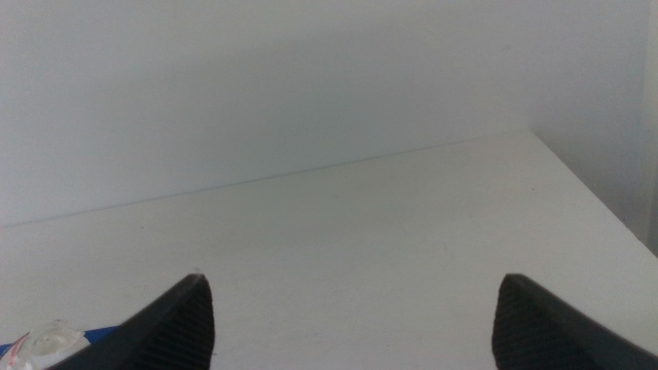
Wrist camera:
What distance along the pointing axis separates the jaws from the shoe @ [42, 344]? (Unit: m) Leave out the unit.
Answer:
0.214
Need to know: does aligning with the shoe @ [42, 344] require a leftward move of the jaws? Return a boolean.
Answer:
true
